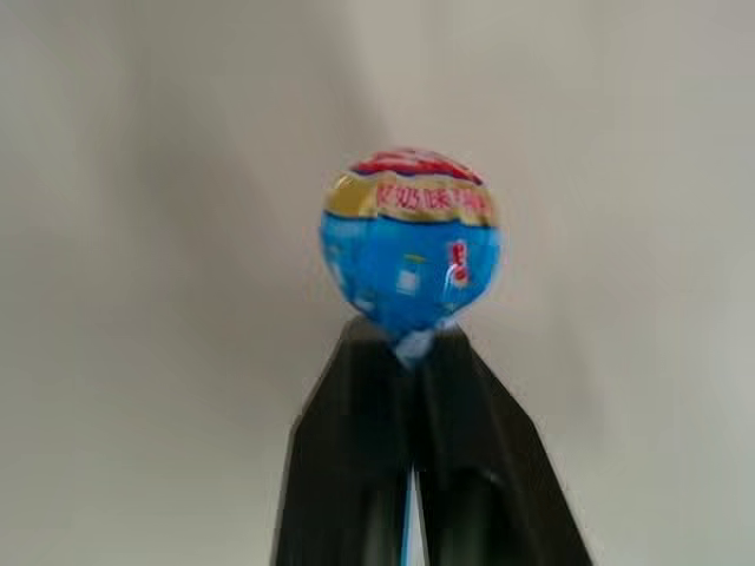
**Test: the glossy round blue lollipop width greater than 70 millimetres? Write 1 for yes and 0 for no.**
0

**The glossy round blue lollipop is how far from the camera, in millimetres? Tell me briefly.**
The camera is 69 millimetres from the glossy round blue lollipop.

